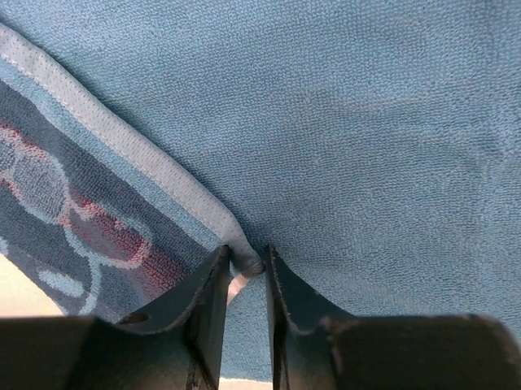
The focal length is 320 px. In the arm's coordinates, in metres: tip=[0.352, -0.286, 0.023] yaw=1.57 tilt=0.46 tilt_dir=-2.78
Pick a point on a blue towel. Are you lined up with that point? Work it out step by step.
Blue towel: pixel (352, 127)
Going straight down, the gripper lands at: (249, 246)
Gap right in the picture ~ 0.041 m
Gap up in the picture ~ 0.057 m
Picture right, in the arm's axes = (cos(yaw), sin(yaw)) = (cos(1.57), sin(1.57)) = (0.001, 1.000)
Picture up, in the arm's axes = (-sin(yaw), cos(yaw)) = (-1.000, 0.001)
Move = gap right * picture right + gap up * picture up = 0.041 * (0.001, 1.000) + 0.057 * (-1.000, 0.001) = (-0.057, 0.041) m
Goal = tip + move = (0.352, -0.286) + (-0.057, 0.041) = (0.295, -0.245) m
Distance to move = sqrt((-0.057)**2 + 0.041**2) = 0.070 m
Lined up (within 0.02 m)? 0.070 >= 0.02, so no
